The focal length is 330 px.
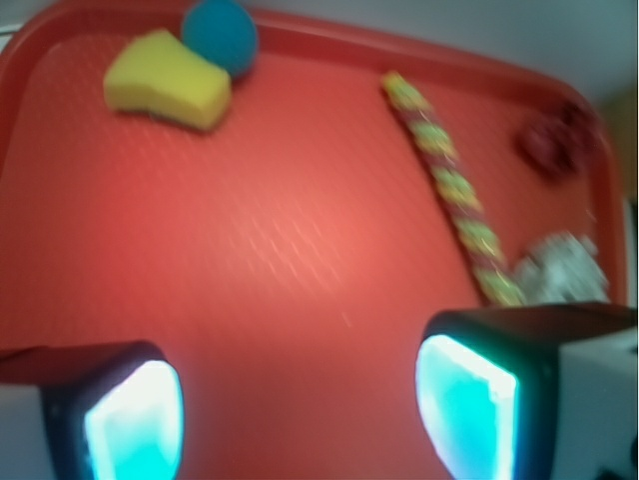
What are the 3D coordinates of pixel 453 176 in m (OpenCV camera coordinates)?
(0.088, -0.040, 0.190)

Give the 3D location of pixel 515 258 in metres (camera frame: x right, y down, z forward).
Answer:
(0.131, 0.008, 0.198)

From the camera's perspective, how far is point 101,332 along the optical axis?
162mm

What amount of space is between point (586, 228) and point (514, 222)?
0.202ft

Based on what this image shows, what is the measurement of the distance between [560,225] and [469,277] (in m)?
0.080

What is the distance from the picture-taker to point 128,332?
164mm

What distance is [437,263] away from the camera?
7.55 inches

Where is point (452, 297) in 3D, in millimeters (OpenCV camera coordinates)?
(87, 31, 190)

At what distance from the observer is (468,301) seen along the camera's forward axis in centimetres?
19.0

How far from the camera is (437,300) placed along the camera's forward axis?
18.8cm

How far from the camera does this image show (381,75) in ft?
0.667

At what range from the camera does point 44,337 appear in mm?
158

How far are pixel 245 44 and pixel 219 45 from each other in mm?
14

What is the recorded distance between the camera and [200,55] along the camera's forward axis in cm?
17.2

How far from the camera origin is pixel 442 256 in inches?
7.59
